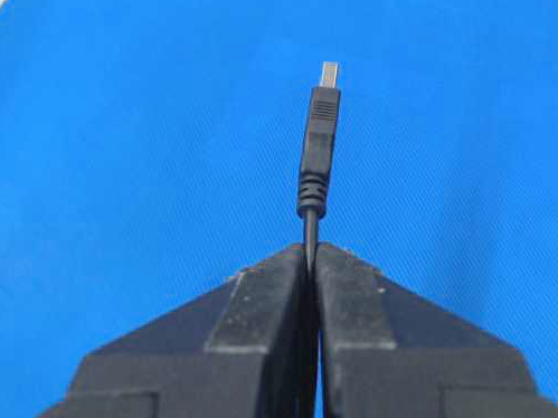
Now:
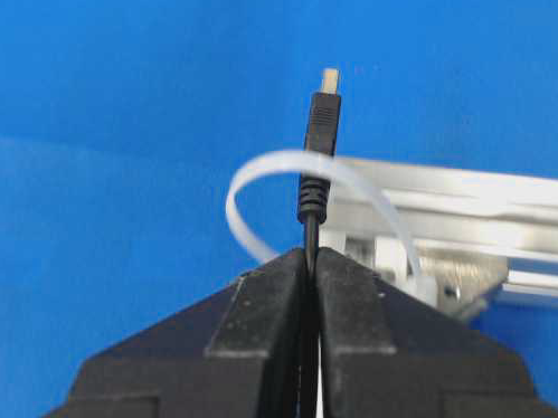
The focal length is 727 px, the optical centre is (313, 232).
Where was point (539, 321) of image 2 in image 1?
out of view
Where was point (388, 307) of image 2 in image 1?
on the gripper
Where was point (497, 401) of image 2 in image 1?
on the gripper
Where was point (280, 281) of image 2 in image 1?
on the gripper
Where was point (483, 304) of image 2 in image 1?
out of view
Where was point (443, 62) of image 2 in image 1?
out of view
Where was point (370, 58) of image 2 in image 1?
out of view
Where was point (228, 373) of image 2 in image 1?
on the gripper
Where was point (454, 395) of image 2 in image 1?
on the gripper
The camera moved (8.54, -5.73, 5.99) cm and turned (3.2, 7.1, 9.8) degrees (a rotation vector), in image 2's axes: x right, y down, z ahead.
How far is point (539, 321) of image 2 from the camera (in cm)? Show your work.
Same point in image 1: out of view, so can't triangulate
Depth by eye ≈ 21.5 cm
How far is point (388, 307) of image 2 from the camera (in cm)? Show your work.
Same point in image 1: it moves with the camera, so can't triangulate
Depth by eye ≈ 10.5 cm
